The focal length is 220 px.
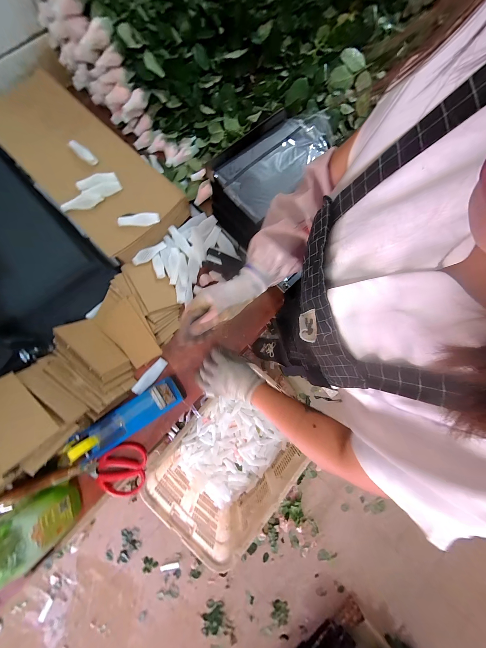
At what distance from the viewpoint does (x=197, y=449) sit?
3.661ft

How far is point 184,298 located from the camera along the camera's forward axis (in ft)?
1.659

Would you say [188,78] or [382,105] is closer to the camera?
[382,105]

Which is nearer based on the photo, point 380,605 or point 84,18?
point 84,18

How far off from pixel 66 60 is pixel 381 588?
2.463 meters

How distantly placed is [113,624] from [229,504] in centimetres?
76.6

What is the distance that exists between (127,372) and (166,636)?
1457 millimetres

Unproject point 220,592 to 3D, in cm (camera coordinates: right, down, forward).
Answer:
(-10.9, 131.3, 107.3)

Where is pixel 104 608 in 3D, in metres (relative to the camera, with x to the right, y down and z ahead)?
(-0.668, 1.368, 1.057)

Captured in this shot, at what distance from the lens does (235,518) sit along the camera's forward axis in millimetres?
1002

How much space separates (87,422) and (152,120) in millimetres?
757

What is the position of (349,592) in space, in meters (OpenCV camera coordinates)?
(0.531, 1.336, 1.091)

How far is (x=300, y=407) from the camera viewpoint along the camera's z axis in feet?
1.295

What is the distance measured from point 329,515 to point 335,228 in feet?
4.933

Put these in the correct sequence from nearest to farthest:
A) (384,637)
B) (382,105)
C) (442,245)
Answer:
1. (442,245)
2. (382,105)
3. (384,637)

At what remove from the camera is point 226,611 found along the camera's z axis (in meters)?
1.057

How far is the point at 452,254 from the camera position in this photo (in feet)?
0.543

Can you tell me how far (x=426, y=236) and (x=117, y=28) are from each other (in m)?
0.733

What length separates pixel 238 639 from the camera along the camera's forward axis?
1042 mm

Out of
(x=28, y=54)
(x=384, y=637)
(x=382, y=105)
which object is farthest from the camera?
(x=384, y=637)

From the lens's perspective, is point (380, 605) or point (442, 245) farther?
point (380, 605)

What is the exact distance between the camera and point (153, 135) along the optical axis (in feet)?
1.976

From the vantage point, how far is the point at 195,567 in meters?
1.096
